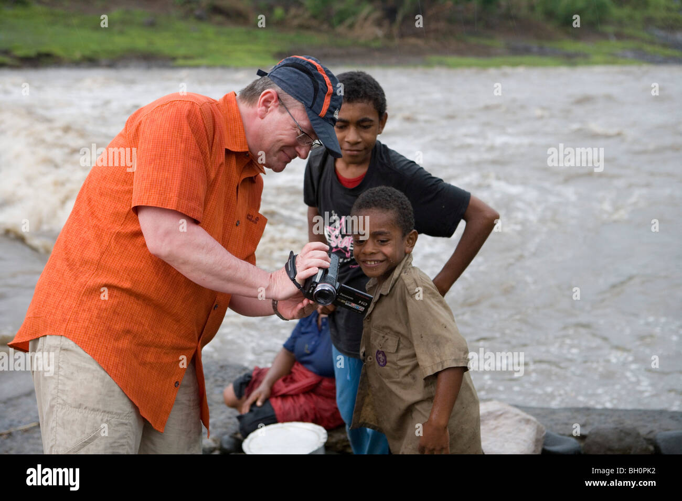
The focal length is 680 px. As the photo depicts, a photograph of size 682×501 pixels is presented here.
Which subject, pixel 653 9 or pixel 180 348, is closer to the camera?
pixel 180 348

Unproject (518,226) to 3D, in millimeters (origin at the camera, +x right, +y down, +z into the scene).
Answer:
(2606, -351, 10070)

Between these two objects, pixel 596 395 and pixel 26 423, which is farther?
pixel 596 395

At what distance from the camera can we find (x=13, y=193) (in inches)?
412

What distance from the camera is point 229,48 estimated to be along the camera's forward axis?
1259 inches

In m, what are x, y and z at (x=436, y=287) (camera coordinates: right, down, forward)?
(0.42, 0.16, 3.01)

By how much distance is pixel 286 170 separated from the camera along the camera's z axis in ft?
40.8

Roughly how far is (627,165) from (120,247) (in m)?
12.9

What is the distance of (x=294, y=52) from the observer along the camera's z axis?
108 feet

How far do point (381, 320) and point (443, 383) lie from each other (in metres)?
0.40

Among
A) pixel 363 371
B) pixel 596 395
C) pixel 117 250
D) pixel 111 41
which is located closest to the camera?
pixel 117 250

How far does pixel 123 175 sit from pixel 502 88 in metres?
22.8

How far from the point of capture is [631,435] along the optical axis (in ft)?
12.7

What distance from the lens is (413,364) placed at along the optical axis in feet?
8.95

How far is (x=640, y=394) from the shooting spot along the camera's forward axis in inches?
205

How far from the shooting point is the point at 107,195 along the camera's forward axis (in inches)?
83.5

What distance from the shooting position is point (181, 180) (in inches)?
78.2

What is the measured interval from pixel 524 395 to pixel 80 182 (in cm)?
826

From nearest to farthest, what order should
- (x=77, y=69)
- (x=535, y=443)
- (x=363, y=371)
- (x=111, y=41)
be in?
(x=363, y=371) < (x=535, y=443) < (x=77, y=69) < (x=111, y=41)

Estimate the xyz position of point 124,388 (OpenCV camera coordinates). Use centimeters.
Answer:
(-67, 43, 213)

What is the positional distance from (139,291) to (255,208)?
1.95 feet

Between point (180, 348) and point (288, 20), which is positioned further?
point (288, 20)

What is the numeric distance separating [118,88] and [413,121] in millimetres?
10242
